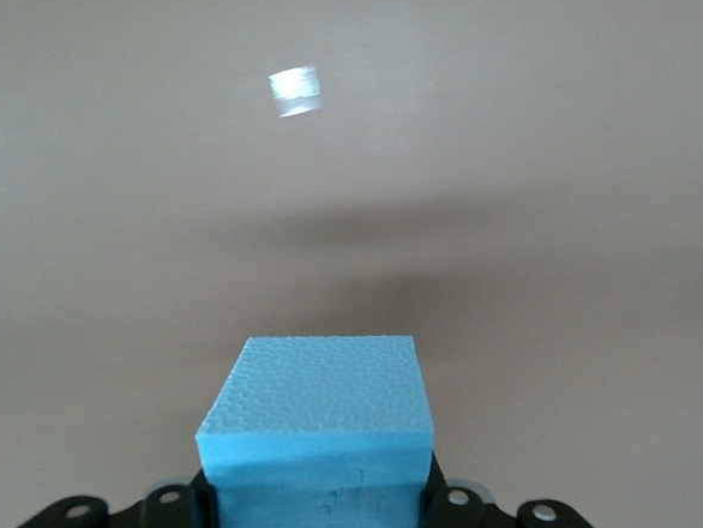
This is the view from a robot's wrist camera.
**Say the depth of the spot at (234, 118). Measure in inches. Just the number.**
13.0

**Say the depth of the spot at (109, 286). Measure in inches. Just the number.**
14.4

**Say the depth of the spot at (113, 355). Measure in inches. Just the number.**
15.1

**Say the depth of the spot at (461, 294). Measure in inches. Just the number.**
14.1

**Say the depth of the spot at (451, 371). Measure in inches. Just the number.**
14.8

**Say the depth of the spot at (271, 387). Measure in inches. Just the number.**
5.2

